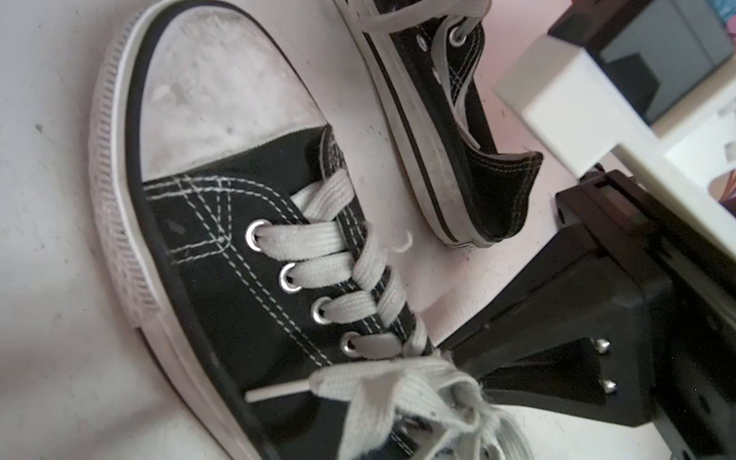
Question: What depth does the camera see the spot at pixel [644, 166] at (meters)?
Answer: 0.131 meters.

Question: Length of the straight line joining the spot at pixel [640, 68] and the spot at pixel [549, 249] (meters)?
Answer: 0.076 meters.

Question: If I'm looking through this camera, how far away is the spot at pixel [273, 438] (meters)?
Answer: 0.122 meters.

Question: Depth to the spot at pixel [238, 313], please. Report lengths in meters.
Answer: 0.123 meters.

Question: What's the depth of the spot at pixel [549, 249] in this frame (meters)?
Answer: 0.180 meters.

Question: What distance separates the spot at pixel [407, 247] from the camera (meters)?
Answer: 0.221 meters.

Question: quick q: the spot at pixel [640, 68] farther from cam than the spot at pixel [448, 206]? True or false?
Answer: False.

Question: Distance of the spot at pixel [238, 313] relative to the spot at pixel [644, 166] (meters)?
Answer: 0.126 meters.

